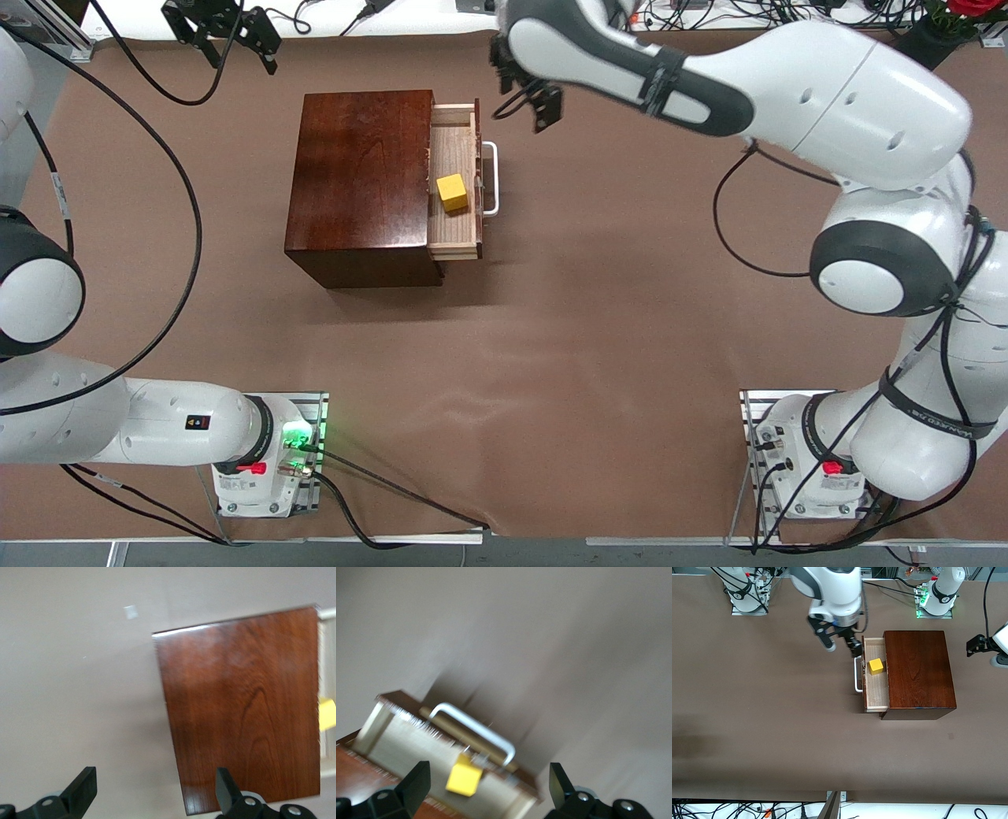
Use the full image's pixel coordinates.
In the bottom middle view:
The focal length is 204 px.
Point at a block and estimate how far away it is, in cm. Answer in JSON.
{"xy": [463, 776], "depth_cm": 36.2}
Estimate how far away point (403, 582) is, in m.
0.46
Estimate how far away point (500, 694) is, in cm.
50.2
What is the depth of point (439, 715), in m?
0.36
